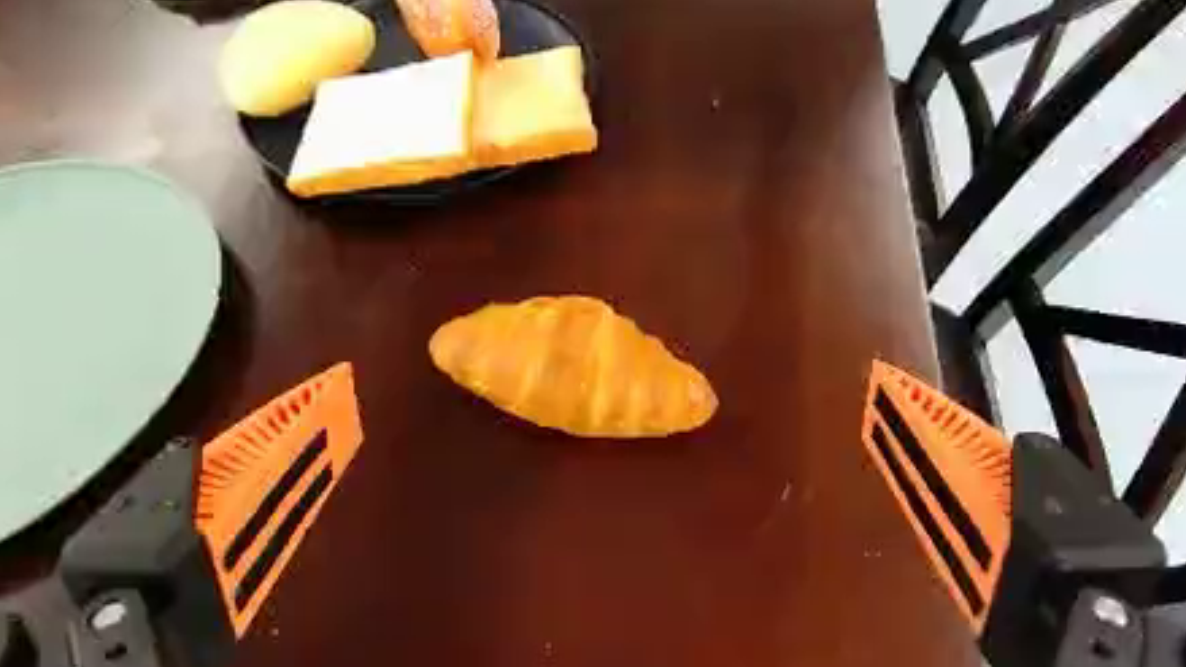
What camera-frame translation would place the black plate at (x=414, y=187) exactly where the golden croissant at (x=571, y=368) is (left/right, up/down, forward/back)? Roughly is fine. Right: 0.10 meters, down: 0.09 meters, back: 0.11 meters
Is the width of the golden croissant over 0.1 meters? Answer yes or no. No
